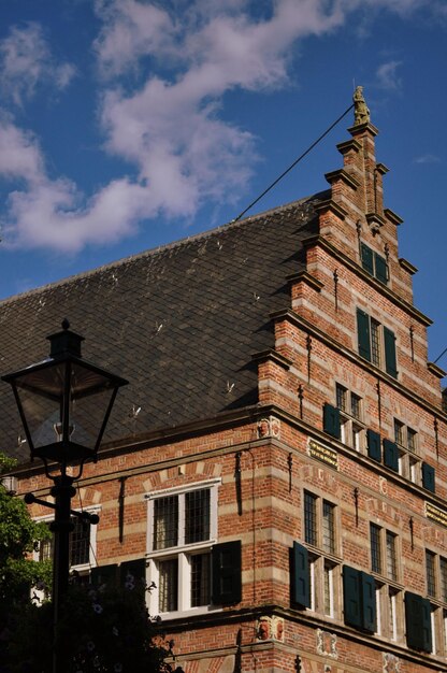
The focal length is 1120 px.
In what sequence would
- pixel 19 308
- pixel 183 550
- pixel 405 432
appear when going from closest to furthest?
1. pixel 183 550
2. pixel 405 432
3. pixel 19 308

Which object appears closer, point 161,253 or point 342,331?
point 342,331

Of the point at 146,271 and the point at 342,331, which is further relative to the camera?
the point at 146,271

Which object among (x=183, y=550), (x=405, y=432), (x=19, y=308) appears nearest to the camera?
(x=183, y=550)

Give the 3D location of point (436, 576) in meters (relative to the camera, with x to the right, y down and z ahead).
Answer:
(4.40, 4.96, 23.05)

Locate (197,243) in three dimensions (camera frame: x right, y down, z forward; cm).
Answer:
(-64, -224, 2694)

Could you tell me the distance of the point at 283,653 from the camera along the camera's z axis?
17766mm

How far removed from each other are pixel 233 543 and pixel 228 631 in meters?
1.43

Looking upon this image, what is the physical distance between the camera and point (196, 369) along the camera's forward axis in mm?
21953

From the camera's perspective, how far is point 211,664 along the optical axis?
59.7ft

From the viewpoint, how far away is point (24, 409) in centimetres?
1030

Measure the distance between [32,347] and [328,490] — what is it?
911cm

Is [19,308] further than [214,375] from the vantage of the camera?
Yes

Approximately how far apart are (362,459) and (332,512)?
59.4 inches

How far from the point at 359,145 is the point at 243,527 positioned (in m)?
10.4

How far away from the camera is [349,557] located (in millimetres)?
20375

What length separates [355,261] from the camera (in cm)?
2364

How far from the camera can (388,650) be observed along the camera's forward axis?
20547 millimetres

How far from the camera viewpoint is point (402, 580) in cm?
2173

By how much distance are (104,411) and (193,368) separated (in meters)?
11.8

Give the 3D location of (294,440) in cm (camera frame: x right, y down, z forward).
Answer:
(127, 184, 1978)

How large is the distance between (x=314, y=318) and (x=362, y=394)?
200cm

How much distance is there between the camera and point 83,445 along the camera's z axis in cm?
1005
